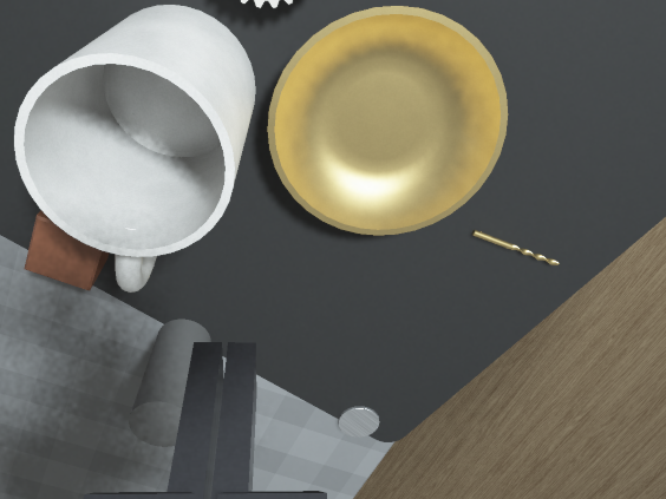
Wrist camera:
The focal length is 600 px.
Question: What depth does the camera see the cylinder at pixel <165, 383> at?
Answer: 29 cm

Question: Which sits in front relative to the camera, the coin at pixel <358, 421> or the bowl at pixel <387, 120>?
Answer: the bowl

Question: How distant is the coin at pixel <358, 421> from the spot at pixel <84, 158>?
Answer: 23 cm

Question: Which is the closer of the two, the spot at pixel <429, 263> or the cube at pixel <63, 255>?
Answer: the cube at pixel <63, 255>

